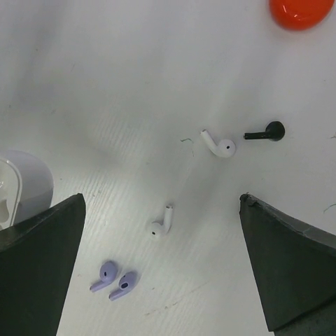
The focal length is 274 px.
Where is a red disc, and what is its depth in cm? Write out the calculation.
Pixel: (301, 10)
Edges: (272, 15), (327, 15)
Span in pixels = 327 − 272 = 55 px
Real span ≈ 4.1 cm
Distance = focal length × real span ÷ span in pixels = 274 × 4.1 ÷ 55 = 20.4 cm
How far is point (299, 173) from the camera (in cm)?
23.1
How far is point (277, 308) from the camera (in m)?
0.101
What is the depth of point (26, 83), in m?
0.251
